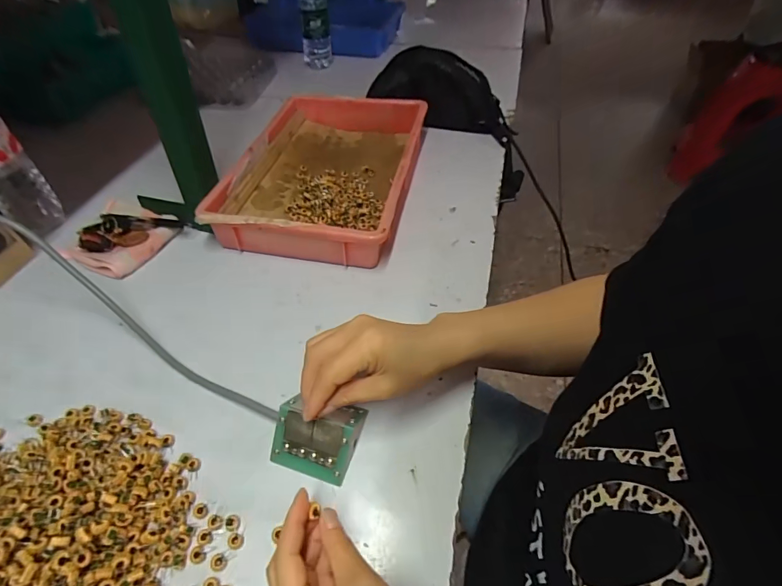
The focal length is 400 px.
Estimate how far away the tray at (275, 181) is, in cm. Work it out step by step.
Endpoints: (199, 202), (405, 202)
True size ≈ 31.0 cm
Size in the image = 405 - 199 = 206 px
Distance = focal length × true size / size in the image = 400 × 31.0 / 206 = 60.2 cm
